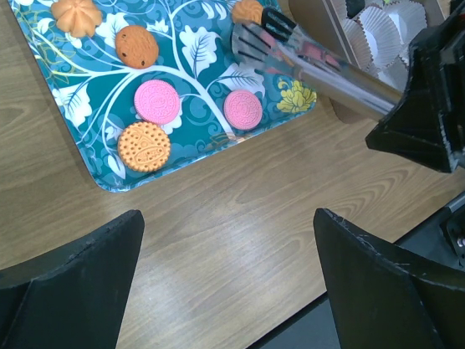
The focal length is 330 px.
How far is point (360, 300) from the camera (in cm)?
9.7
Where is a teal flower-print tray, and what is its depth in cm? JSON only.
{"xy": [184, 10], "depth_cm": 34.6}
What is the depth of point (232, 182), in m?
0.349
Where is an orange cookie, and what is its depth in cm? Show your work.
Position in the image: (138, 50)
Opposite edges: (115, 46), (158, 46)
Apparent size = 158 − 115 = 43 px
True size ≈ 4.0 cm
Depth = focal length × true size ÷ apparent size = 330 × 4.0 ÷ 43 = 30.7 cm
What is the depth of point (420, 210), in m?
0.452
